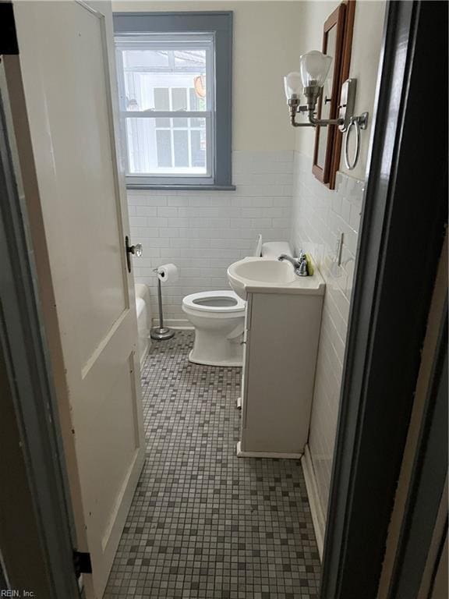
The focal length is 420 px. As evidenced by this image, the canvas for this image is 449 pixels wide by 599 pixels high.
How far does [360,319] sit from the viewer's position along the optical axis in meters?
0.99

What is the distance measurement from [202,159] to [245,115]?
451mm

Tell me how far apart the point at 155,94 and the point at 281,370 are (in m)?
2.24

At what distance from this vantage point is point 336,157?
1571 millimetres

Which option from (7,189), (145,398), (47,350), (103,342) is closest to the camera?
(7,189)

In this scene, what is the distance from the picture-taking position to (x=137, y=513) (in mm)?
1770

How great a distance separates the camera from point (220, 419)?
93.9 inches

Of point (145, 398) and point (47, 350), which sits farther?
point (145, 398)

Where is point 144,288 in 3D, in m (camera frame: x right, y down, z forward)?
(-0.62, -0.08, 3.24)

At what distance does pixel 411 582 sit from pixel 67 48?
1.50 meters

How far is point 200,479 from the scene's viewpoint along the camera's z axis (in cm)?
196

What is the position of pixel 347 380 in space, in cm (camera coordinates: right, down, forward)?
(31, 21, 107)

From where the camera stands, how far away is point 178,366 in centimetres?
292

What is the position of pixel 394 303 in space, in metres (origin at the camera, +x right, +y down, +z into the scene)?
(0.36, 0.01, 0.89)

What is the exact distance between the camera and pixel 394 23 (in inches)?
30.9

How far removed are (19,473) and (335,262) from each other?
1.21m

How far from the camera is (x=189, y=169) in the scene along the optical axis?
320 cm

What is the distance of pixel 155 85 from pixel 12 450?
109 inches

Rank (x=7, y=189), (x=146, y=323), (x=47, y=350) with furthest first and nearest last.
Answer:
(x=146, y=323) > (x=47, y=350) > (x=7, y=189)

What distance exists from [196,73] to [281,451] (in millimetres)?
2556

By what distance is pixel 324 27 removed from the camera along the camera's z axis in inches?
72.1

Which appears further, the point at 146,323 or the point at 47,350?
the point at 146,323

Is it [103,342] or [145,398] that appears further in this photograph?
[145,398]
